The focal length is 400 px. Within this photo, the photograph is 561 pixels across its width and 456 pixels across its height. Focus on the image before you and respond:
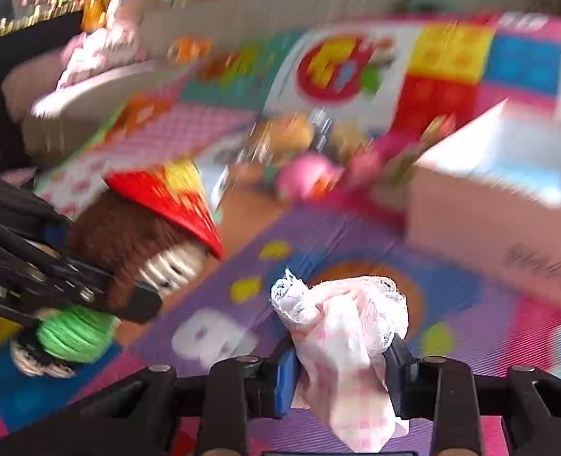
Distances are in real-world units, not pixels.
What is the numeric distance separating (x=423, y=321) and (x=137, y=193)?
0.561 feet

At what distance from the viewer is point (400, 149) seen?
0.426 meters

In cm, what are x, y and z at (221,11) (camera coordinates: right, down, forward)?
(-26.0, -86.5, 143.9)

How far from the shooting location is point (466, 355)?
196mm

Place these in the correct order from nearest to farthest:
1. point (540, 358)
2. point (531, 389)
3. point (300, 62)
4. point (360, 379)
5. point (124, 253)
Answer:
point (531, 389) < point (360, 379) < point (124, 253) < point (540, 358) < point (300, 62)

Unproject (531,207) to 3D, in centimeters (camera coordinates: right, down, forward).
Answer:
(14.2, -1.3, 19.8)

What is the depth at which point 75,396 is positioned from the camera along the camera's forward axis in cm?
20.3

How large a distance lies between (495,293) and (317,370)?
0.175m

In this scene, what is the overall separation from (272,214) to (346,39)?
0.343 meters

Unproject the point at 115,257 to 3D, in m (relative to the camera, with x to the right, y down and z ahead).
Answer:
(-0.069, 0.011, 0.157)

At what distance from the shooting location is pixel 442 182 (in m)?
0.238

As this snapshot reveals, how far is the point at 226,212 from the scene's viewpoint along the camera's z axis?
354 millimetres

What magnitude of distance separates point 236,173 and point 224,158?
0.149 feet

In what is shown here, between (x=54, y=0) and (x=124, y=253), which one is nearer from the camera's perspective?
(x=124, y=253)

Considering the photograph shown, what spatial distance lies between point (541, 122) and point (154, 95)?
64.5 cm

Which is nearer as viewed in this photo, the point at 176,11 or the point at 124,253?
the point at 124,253

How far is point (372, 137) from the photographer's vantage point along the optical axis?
46.0 centimetres

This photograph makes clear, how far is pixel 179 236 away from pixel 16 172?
1.688 metres

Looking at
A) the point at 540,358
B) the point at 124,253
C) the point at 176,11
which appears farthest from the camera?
the point at 176,11

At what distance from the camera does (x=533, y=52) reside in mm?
389

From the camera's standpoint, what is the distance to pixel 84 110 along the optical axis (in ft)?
4.262

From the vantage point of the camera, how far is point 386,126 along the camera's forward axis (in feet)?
1.568

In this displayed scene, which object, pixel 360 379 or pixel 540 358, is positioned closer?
pixel 360 379
